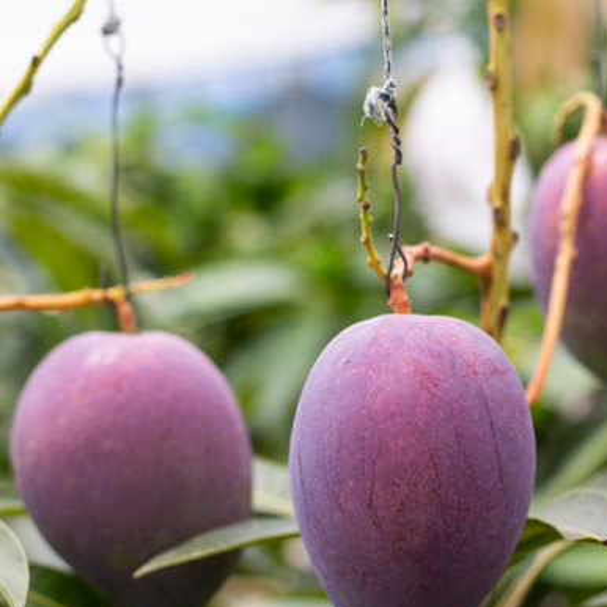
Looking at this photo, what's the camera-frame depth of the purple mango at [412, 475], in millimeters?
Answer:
499 mm.
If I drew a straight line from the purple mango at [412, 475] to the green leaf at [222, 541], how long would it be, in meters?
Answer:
It comes to 0.133 m.
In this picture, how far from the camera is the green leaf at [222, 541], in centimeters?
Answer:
I'd say 60.3 cm.
